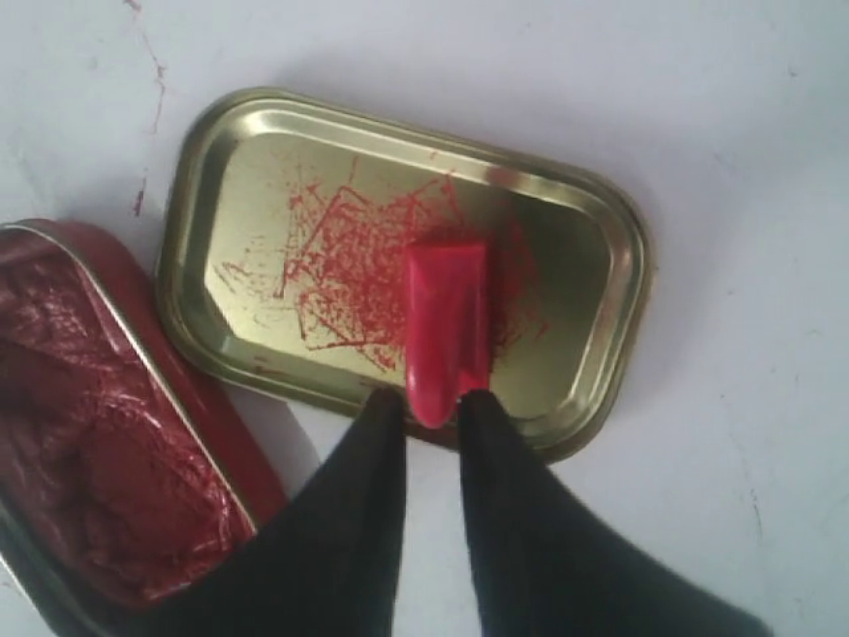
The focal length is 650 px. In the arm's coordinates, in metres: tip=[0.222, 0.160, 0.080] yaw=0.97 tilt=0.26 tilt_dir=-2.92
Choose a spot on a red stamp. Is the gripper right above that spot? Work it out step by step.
Red stamp: at (449, 319)
Spot straight below the gripper: (453, 412)
Gap right in the image ~ -0.002 m
Gap up in the image ~ 0.019 m
Image right, in the arm's axes = (cos(yaw), sin(yaw)) = (cos(0.97), sin(0.97)) = (0.565, 0.825)
Image up, in the arm's axes = (-sin(yaw), cos(yaw)) = (-0.825, 0.565)
Move = gap right * image right + gap up * image up = -0.002 * (0.565, 0.825) + 0.019 * (-0.825, 0.565) = (-0.017, 0.009) m
Target = tip + move = (0.222, 0.160) + (-0.017, 0.009) = (0.205, 0.169) m
Length of the move = sqrt((-0.017)**2 + 0.009**2) = 0.019 m
Lined up (within 0.02 m)? 0.019 < 0.02, so yes
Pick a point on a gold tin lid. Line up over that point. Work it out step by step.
Gold tin lid: at (254, 185)
Spot straight below the gripper: (453, 412)
Gap right in the image ~ -0.066 m
Gap up in the image ~ 0.049 m
Image right, in the arm's axes = (cos(yaw), sin(yaw)) = (cos(0.97), sin(0.97)) = (0.565, 0.825)
Image up, in the arm's axes = (-sin(yaw), cos(yaw)) = (-0.825, 0.565)
Move = gap right * image right + gap up * image up = -0.066 * (0.565, 0.825) + 0.049 * (-0.825, 0.565) = (-0.078, -0.027) m
Target = tip + move = (0.222, 0.160) + (-0.078, -0.027) = (0.144, 0.133) m
Length of the move = sqrt((-0.078)**2 + (-0.027)**2) = 0.083 m
Lined up to begin with (within 0.02 m)? 0.083 >= 0.02, so no
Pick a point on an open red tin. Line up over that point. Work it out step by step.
Open red tin: at (234, 446)
Spot straight below the gripper: (453, 412)
Gap right in the image ~ -0.071 m
Gap up in the image ~ -0.031 m
Image right, in the arm's axes = (cos(yaw), sin(yaw)) = (cos(0.97), sin(0.97)) = (0.565, 0.825)
Image up, in the arm's axes = (-sin(yaw), cos(yaw)) = (-0.825, 0.565)
Move = gap right * image right + gap up * image up = -0.071 * (0.565, 0.825) + (-0.031) * (-0.825, 0.565) = (-0.015, -0.076) m
Target = tip + move = (0.222, 0.160) + (-0.015, -0.076) = (0.207, 0.084) m
Length of the move = sqrt((-0.015)**2 + (-0.076)**2) = 0.077 m
Lined up to begin with (within 0.02 m)? 0.077 >= 0.02, so no
